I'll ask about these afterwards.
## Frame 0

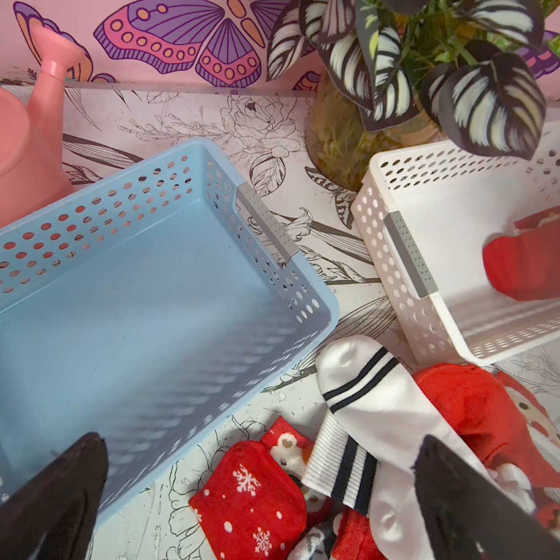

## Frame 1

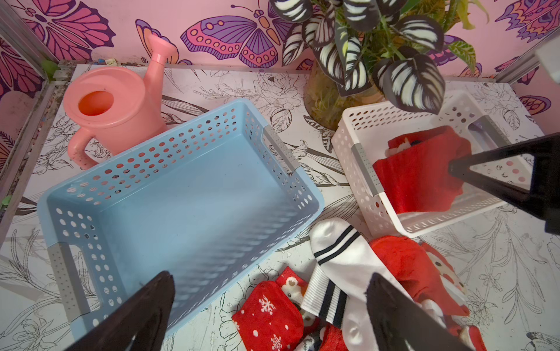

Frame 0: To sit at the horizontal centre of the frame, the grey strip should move left.
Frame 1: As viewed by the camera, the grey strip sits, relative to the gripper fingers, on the left.
